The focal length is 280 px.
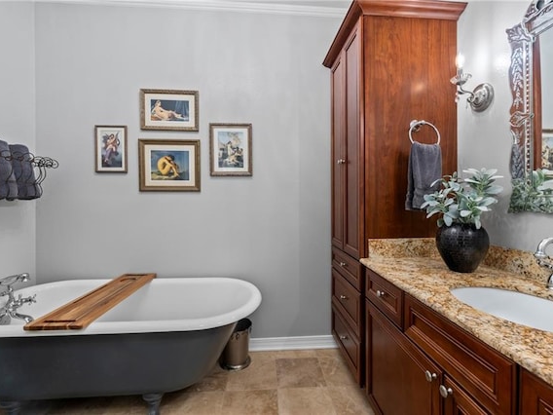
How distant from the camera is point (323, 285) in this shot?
2.37m

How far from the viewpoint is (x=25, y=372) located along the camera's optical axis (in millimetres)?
1458

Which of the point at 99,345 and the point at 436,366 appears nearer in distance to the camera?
the point at 436,366

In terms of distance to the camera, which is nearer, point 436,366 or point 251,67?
point 436,366

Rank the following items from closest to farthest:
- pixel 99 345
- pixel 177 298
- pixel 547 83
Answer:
pixel 547 83
pixel 99 345
pixel 177 298

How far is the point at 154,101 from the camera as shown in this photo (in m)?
2.26

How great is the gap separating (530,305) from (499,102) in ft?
3.30

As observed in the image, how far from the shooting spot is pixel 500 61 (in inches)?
55.9

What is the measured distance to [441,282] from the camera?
3.78 ft

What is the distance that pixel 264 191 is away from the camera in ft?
7.66

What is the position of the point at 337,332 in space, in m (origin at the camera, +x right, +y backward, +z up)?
(0.47, -2.17, -0.96)

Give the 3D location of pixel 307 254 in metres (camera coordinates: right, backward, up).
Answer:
(0.26, -2.36, -0.39)

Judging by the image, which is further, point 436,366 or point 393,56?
point 393,56

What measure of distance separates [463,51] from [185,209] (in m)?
2.17

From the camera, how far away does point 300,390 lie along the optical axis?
1818 millimetres

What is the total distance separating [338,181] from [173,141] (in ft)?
4.33

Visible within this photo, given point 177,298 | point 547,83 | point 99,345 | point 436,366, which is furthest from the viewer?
point 177,298

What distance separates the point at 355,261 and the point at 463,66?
134 centimetres

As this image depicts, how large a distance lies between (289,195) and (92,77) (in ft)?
5.86

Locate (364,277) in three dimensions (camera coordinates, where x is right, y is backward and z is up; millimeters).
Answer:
(505, -1611, -398)

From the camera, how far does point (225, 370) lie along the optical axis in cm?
204

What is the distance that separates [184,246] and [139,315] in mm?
580

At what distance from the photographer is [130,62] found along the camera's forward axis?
7.42 ft
